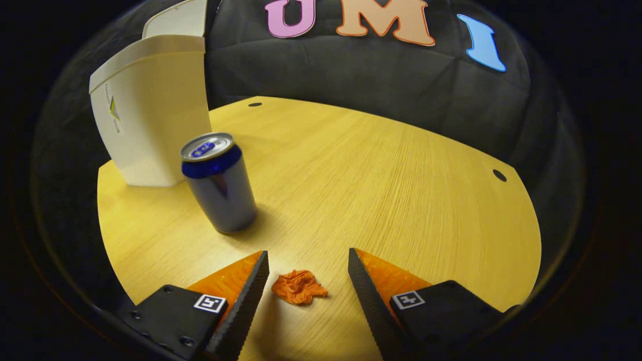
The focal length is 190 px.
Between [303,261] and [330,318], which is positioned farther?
[303,261]

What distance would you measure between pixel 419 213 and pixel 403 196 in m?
0.040

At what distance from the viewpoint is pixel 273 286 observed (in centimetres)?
13.8

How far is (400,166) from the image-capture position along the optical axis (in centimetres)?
34.4

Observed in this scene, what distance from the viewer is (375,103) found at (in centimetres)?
64.8

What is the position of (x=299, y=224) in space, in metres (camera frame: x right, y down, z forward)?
(-0.024, 0.058, 0.213)

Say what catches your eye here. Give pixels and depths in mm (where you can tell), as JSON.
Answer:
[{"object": "wooden desktop", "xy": [399, 173], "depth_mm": 323}, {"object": "white garbage bin", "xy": [150, 110]}, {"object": "pop can", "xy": [218, 182], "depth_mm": 146}, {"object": "crumpled paper", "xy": [298, 286], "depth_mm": 139}]

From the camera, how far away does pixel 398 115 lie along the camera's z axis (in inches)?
24.74

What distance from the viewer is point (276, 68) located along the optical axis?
72.9cm

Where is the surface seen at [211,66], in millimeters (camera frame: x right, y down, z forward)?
(-678, -879, 866)

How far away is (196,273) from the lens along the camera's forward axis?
0.139 m

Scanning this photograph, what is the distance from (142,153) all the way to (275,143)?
0.880 feet

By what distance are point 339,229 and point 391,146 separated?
0.300m

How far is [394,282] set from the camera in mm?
92

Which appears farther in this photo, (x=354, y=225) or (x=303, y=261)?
(x=354, y=225)

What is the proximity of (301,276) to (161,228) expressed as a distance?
202mm

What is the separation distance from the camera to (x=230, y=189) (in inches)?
6.24

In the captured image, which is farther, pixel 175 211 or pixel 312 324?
pixel 175 211
